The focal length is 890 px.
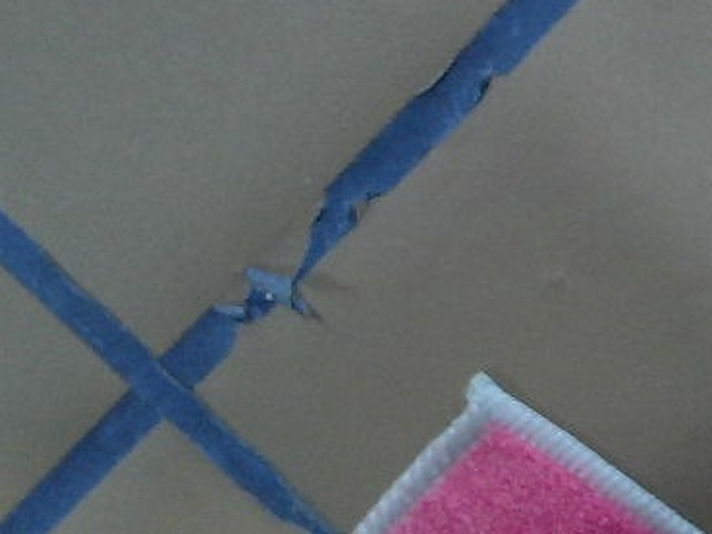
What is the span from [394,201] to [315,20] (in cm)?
4.0

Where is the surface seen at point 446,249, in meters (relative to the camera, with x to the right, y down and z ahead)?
(0.019, -0.004, 0.185)

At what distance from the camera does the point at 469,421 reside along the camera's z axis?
19.2cm

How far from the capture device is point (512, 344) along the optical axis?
0.615 ft

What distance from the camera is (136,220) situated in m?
0.200

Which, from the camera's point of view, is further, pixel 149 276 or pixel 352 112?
pixel 149 276

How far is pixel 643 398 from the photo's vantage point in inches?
7.25

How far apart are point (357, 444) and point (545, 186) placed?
7.1 cm

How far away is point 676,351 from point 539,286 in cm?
3.1

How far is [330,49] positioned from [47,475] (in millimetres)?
121

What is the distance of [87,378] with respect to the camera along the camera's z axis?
8.38 inches

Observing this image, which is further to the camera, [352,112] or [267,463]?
[267,463]

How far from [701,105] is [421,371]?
8.0 centimetres

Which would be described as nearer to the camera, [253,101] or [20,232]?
[253,101]

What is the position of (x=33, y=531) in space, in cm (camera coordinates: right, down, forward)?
(-7.6, 6.2, 22.7)

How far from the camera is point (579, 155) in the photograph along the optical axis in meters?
0.174

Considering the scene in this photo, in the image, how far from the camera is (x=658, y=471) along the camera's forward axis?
0.187 meters

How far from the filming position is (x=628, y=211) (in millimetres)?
175

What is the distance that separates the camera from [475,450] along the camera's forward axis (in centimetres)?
19.4

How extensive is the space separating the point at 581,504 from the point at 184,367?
92 mm

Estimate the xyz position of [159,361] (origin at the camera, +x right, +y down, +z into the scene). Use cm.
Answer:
(-4.3, 2.1, 20.8)
